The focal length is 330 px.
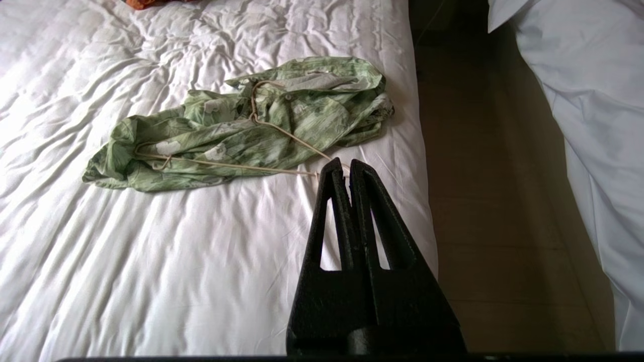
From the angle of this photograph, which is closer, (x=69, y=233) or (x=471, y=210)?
(x=69, y=233)

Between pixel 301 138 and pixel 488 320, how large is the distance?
91.5cm

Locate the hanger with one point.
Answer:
(226,165)

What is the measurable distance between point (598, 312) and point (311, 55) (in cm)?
121.7

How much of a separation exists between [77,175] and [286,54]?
531 mm

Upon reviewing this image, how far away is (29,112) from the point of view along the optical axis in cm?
68.4

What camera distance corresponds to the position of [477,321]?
1.07m

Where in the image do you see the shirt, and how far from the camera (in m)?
(241, 131), 0.611 m

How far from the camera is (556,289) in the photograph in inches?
44.36

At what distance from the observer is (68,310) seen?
0.48 m

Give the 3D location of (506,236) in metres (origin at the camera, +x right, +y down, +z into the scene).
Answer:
(0.709, 0.209, 1.248)

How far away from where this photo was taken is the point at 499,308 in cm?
109.5

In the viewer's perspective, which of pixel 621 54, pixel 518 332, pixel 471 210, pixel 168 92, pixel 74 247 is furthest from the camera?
pixel 471 210

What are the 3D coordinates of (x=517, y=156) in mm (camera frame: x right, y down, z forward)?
(886, -119, 1475)

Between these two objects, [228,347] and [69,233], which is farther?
[69,233]

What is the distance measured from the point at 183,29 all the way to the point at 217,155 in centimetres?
49.9

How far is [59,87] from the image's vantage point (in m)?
0.73

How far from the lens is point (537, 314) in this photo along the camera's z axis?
1.08 meters

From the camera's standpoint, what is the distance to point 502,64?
5.522 ft
